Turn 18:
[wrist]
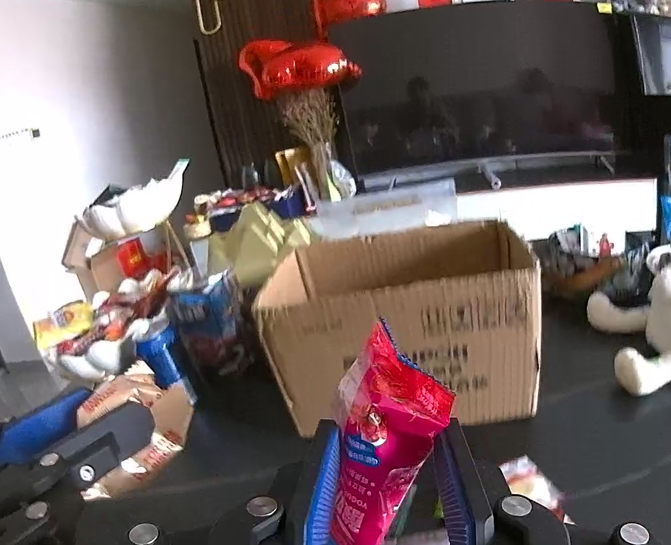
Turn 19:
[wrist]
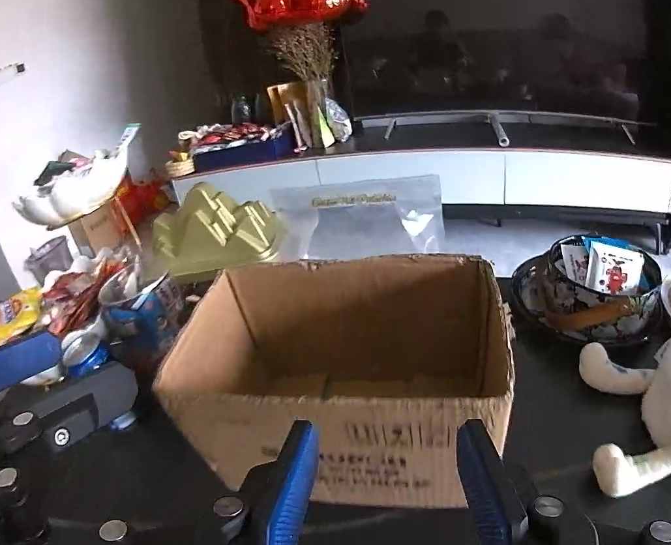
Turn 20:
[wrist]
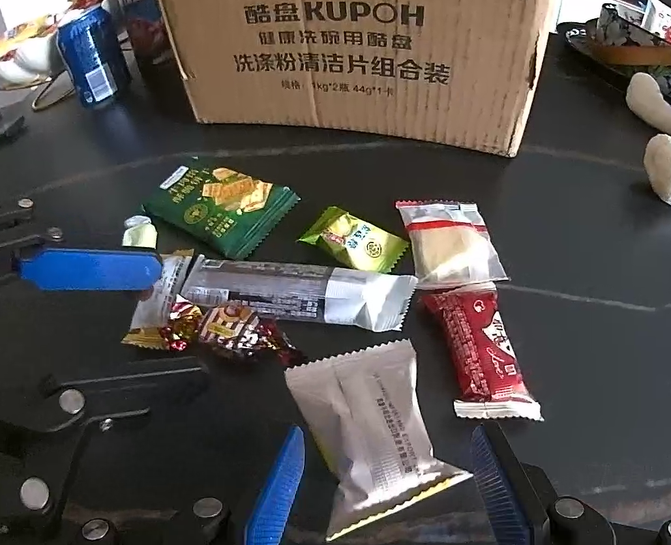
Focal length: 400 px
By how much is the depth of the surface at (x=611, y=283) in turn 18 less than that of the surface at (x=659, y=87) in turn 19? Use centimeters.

63.0 cm

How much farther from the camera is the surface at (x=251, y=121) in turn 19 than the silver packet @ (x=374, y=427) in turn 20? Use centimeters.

156.2 cm

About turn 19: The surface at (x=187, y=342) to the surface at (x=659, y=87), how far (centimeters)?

175.9 cm

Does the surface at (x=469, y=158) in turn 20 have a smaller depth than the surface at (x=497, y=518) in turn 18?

no

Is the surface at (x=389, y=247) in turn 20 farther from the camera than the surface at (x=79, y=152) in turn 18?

no

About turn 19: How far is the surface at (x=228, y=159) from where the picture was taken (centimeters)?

148.0 cm

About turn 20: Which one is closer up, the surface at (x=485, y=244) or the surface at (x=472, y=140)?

the surface at (x=485, y=244)

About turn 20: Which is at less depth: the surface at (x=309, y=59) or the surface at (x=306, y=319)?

the surface at (x=306, y=319)

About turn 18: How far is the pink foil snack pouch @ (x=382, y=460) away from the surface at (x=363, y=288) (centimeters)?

35.5 cm

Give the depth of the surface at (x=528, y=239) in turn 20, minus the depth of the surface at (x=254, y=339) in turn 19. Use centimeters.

-21.4 cm

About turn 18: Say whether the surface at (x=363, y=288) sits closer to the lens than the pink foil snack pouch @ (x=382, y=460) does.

no

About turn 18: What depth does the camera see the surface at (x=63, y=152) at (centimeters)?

207.6 cm

